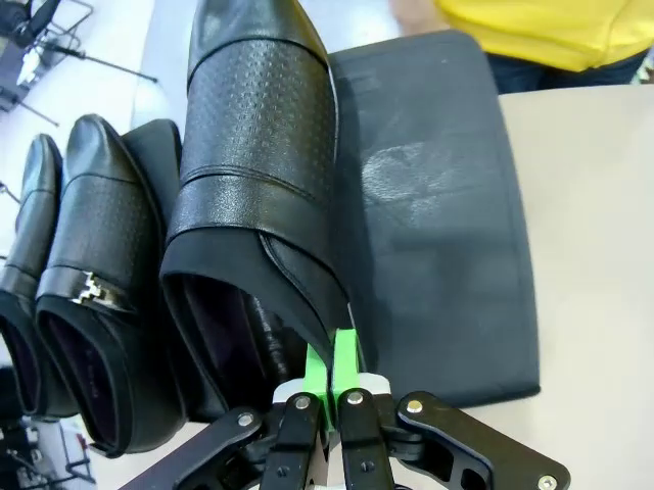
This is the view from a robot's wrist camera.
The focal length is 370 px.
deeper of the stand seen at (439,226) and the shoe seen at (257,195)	stand
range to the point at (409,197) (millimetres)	227
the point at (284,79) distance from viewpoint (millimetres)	157
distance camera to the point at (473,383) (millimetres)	223
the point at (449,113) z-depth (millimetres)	216
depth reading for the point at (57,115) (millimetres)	1982
